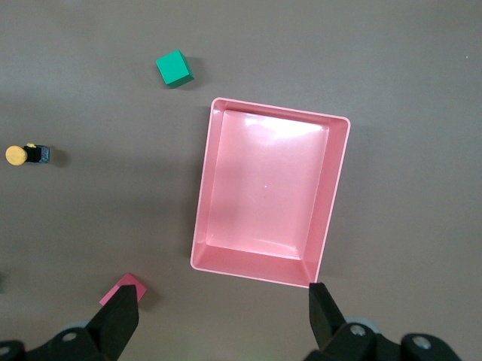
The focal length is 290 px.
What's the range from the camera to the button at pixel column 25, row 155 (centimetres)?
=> about 54.2 centimetres
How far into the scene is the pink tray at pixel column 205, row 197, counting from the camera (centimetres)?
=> about 57.9 centimetres
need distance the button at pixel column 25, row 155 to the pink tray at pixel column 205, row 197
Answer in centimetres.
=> about 34.7 centimetres
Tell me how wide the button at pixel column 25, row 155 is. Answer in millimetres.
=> about 39 millimetres
